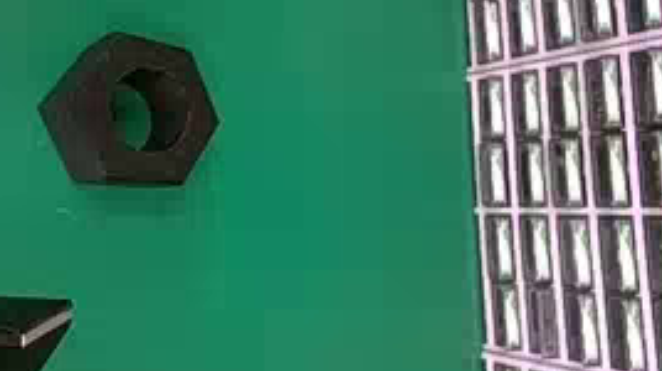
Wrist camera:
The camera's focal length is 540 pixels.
<question>From where this photo was taken, how far away is the black hexagonal nut at x=127, y=60 (cm)?</question>
<answer>30.6</answer>
<question>How wide is the black hexagonal nut at x=127, y=60, so I know how far to open the claw (cm)?</question>
<answer>9.3</answer>
